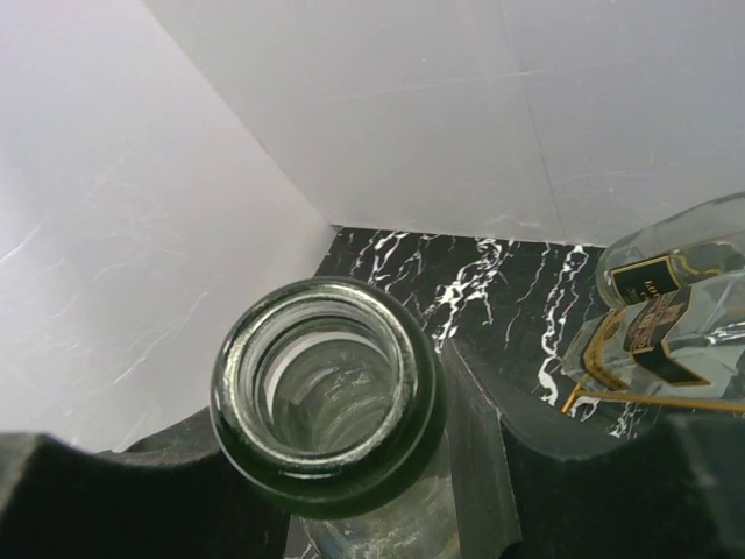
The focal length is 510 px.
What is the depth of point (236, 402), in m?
0.098
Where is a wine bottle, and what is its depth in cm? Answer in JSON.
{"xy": [723, 340], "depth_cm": 28.9}
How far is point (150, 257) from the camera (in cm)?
63.2
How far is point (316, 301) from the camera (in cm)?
11.1
